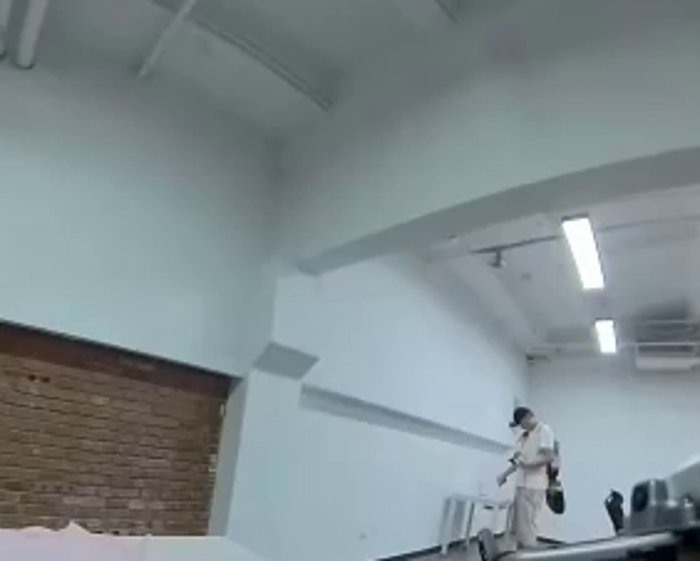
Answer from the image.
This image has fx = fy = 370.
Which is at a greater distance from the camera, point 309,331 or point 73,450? point 309,331
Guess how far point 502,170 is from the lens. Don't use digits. one hundred sixty-seven centimetres
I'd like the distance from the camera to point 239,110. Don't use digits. two hundred fifty centimetres
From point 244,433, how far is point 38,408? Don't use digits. one hundred twelve centimetres
